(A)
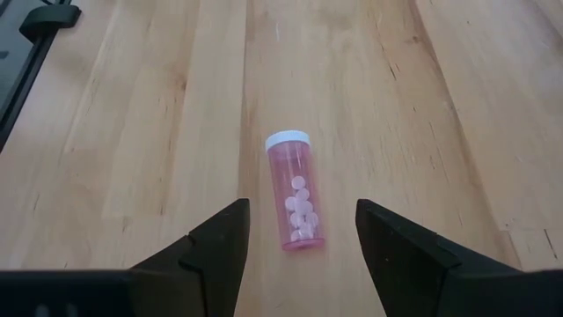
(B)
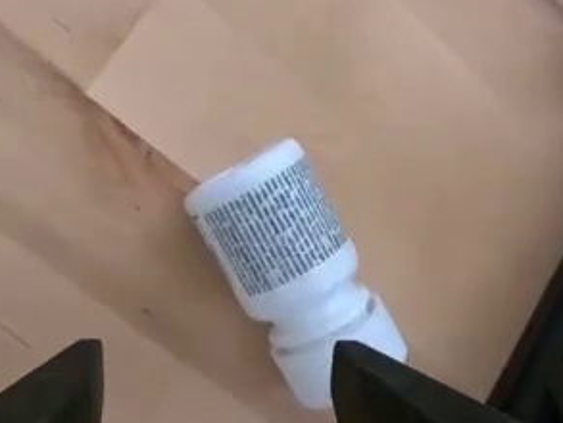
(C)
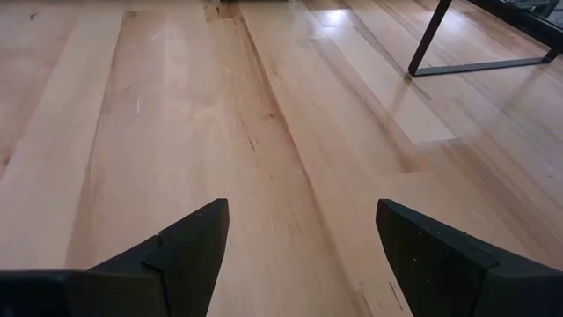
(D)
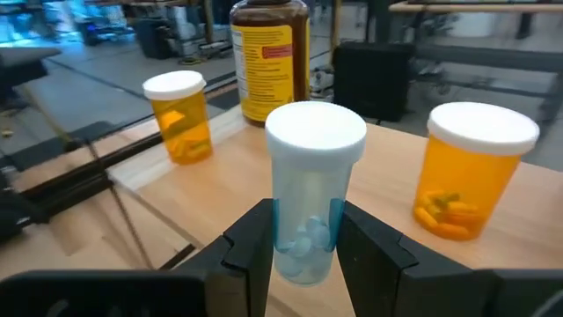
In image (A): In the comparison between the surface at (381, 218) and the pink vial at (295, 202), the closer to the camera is the surface at (381, 218).
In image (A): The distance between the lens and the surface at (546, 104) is 17 centimetres.
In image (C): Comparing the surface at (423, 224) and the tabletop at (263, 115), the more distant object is the tabletop at (263, 115).
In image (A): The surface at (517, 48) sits 19 centimetres from the camera.
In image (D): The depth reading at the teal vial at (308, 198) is 8 centimetres.
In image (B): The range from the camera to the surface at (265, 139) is 20 centimetres.
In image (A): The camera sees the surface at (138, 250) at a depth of 17 centimetres.
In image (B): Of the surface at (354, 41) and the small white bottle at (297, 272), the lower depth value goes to the small white bottle at (297, 272).
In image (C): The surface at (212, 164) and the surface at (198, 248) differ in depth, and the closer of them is the surface at (198, 248).
